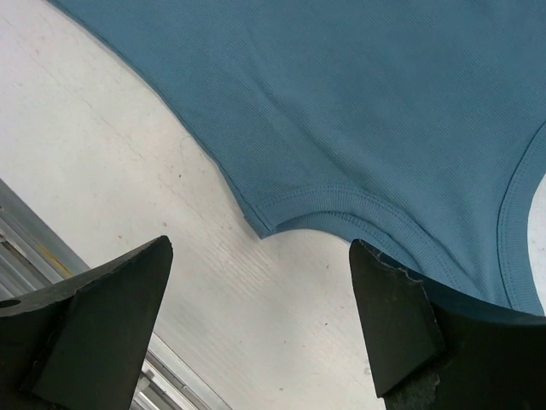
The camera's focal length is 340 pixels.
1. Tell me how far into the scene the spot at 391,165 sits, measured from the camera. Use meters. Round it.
0.23
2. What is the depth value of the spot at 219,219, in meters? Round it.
0.25
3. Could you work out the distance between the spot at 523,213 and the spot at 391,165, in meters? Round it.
0.10
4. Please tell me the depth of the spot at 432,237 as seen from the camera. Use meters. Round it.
0.24
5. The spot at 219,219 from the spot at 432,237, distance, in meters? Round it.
0.15
